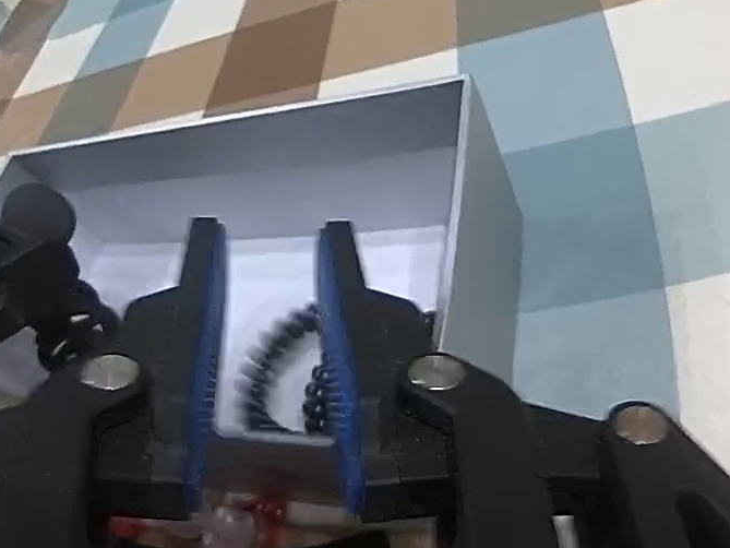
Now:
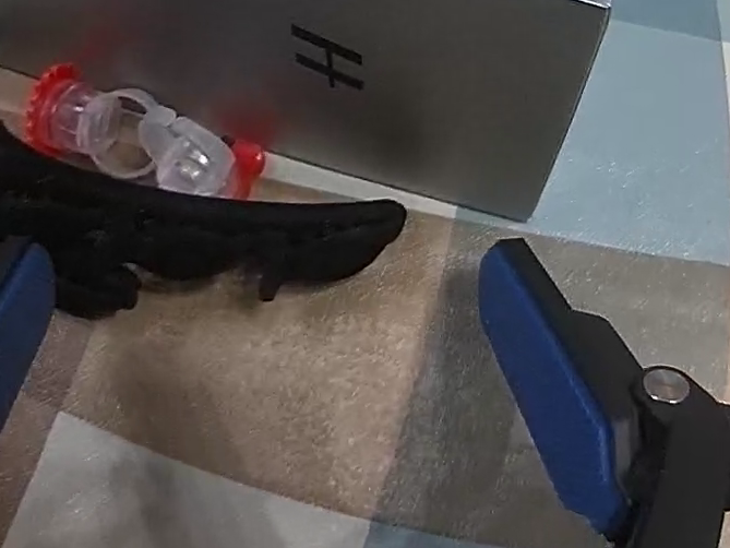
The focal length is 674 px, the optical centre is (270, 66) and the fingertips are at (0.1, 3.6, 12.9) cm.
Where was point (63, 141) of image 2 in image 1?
[138, 534]
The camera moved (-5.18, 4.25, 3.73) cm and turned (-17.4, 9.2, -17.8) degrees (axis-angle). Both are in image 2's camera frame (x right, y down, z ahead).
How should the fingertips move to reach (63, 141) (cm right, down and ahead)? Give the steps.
In image 1: (138, 534)
Lens distortion: too large to triangulate
Depth by eye: about 14.2 cm
Right of the camera = (x - centre x) * depth / focal length = (63 - 270) * 14.2 / 674 = -4.4 cm
Down from the camera = (y - centre y) * depth / focal length = (141 - 66) * 14.2 / 674 = 1.6 cm
From the fingertips = (right, down, depth) - fingertips = (-4.4, 1.6, 14.2) - (0.1, 3.6, 12.9) = (-4.5, -2.0, 1.3) cm
Between the fingers? no
